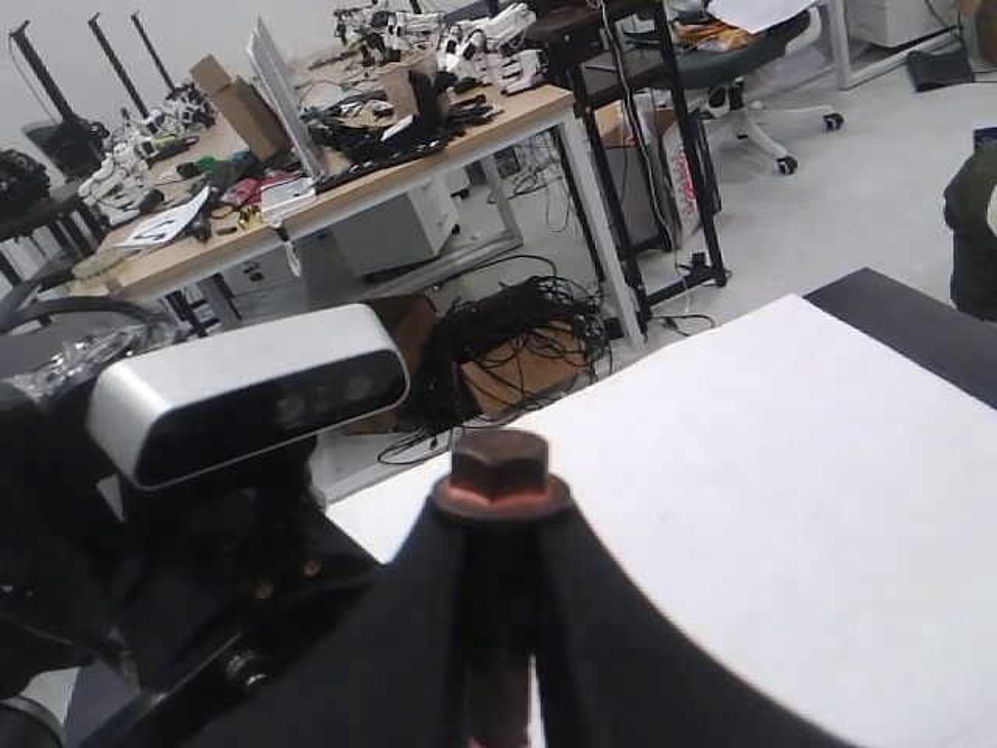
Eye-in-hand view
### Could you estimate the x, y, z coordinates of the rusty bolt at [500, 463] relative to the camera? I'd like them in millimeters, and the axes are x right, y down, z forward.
(0, 17, 103)

